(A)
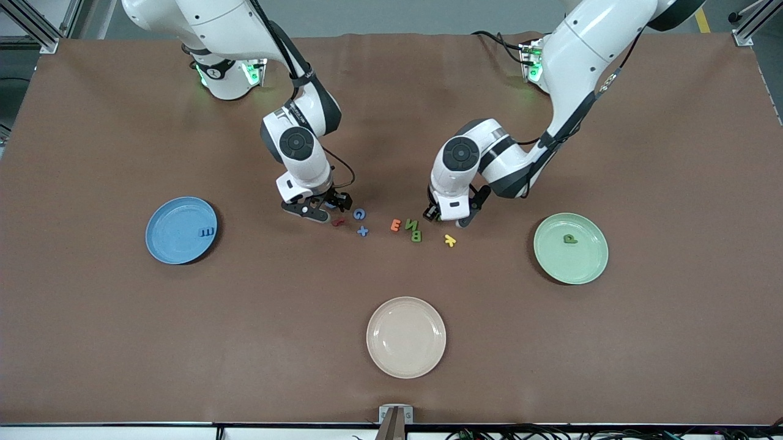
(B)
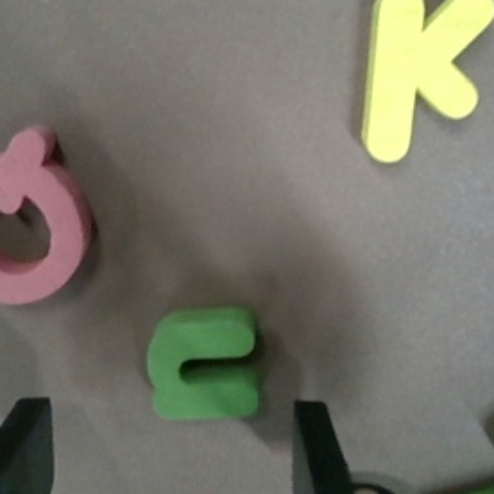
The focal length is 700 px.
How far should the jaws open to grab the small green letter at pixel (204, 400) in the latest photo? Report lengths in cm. 2.5 cm.
